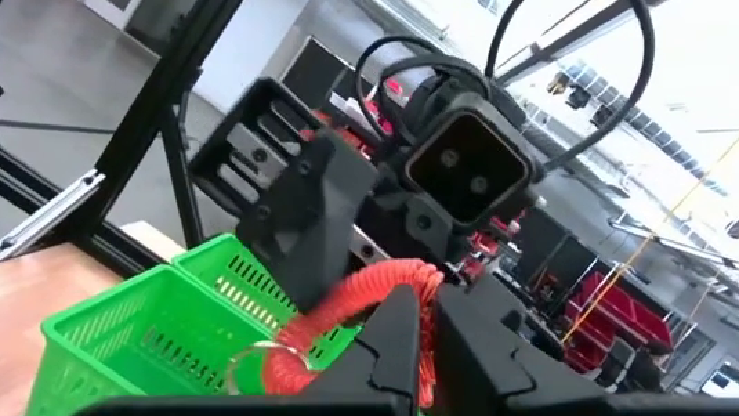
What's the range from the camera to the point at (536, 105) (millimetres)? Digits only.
4310

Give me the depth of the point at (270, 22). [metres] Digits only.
4.634

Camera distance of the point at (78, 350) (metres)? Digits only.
0.183

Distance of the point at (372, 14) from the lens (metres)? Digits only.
4.586

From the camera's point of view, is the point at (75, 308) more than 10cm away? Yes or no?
yes

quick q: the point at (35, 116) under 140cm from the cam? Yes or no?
no

